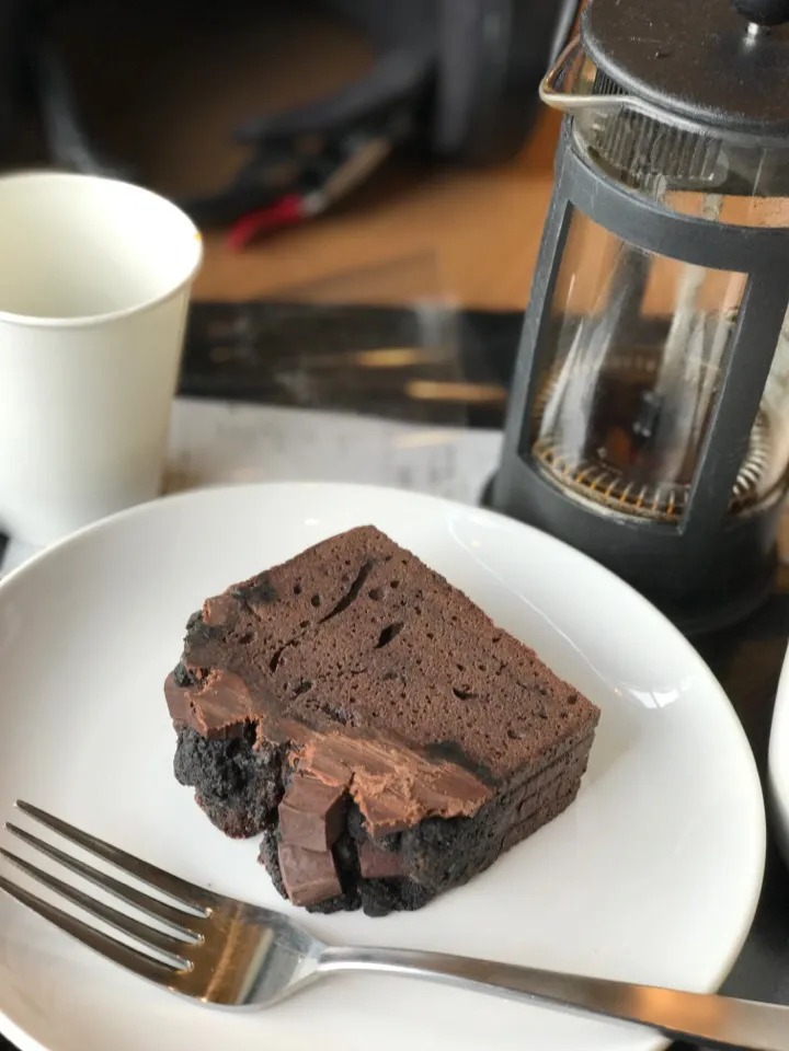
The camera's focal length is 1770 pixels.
Question: How far does the dark chocolate chunk @ (311, 813) lie from the point of view of this shot, in inches? Tell me briefly.
Answer: The depth is 15 inches.

Question: Work out which of the surface at (375, 449) and the chocolate cake slice @ (369, 727) is closer to the camera. Tell me briefly.
Answer: The chocolate cake slice @ (369, 727) is closer to the camera.

Question: Who's farther from the camera here, the fork tine @ (126, 861) or the surface at (157, 260)? Tell me briefly.
Answer: That's the surface at (157, 260).

Question: In this picture, how far from the camera is the surface at (73, 209), in inches? Tell me briefly.
Answer: That's 19 inches.

Question: Camera-to-surface at (522, 740) range, in inches? Tell me briefly.
Answer: Somewhere near 16 inches.

Question: Kindly provide the distance between the surface at (522, 740) and the dark chocolate chunk @ (311, 813). Measure in inches. Tell me briefly.
Answer: ~2 inches

